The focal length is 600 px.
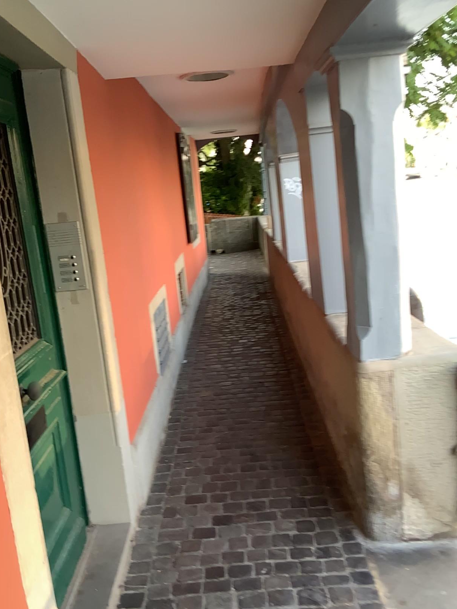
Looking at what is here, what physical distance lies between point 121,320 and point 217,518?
3.34 ft

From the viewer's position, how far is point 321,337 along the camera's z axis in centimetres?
330

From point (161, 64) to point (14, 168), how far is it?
107 centimetres

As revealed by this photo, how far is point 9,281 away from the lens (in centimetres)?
201

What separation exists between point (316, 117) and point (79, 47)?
4.05 ft

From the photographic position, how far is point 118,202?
305cm

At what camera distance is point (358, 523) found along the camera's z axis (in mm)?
2509

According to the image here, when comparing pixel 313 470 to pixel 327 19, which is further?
pixel 313 470

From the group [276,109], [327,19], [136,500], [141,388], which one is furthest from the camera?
[276,109]

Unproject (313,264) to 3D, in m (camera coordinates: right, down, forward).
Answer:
(0.46, -0.22, 3.26)

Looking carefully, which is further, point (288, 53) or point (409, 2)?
point (288, 53)

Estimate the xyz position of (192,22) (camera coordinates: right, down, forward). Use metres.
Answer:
(-0.13, -1.01, 2.17)

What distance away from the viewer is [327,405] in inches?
134

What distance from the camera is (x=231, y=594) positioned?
218 centimetres

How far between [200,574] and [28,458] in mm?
1038

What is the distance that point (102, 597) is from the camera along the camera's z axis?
2.17 meters

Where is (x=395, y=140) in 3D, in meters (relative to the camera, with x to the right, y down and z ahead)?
(0.60, -0.59, 2.18)

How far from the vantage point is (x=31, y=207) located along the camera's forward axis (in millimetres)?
2298

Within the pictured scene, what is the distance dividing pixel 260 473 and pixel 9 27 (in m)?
2.27

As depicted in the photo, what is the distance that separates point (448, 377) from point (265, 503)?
1.04 metres

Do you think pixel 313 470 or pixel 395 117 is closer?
pixel 395 117

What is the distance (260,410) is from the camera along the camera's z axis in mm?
3890

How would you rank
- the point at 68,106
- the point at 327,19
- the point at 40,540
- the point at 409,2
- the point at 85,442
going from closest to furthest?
the point at 40,540, the point at 409,2, the point at 327,19, the point at 68,106, the point at 85,442
